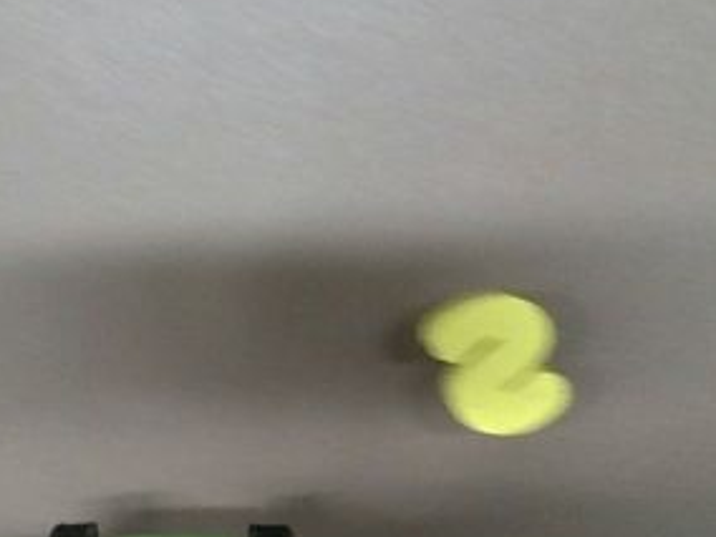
point <240, 344> observed depth (metres): 0.178
range point <59, 505> to point <240, 344> (metres): 0.046
estimated 3D distance, point <346, 66> to point <447, 253> (metres): 0.038
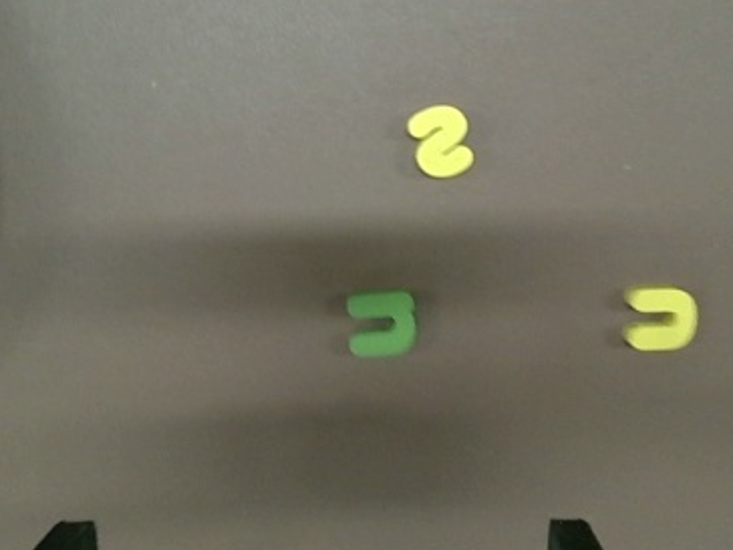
point <419, 11> observed depth (metres): 0.267
range point <506, 17> to point <89, 281> (metres): 0.175
estimated 3D distance, point <133, 248> to point <548, 164> (metres): 0.152
